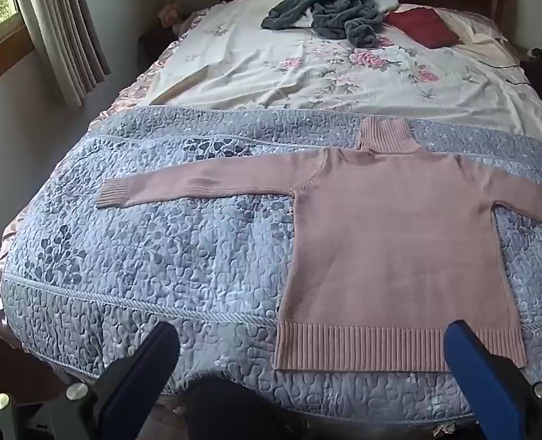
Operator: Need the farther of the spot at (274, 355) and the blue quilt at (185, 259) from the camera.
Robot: the blue quilt at (185, 259)
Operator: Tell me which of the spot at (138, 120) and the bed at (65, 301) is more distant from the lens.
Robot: the spot at (138, 120)
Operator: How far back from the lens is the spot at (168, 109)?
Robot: 93.1 cm
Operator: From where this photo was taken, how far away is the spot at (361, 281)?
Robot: 53.3 cm
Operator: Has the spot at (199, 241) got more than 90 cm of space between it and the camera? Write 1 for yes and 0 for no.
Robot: 0
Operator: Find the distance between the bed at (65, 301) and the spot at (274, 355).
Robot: 42.9 cm
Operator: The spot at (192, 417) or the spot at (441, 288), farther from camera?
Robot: the spot at (441, 288)
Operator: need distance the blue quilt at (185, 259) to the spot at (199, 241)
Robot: 4.8 cm
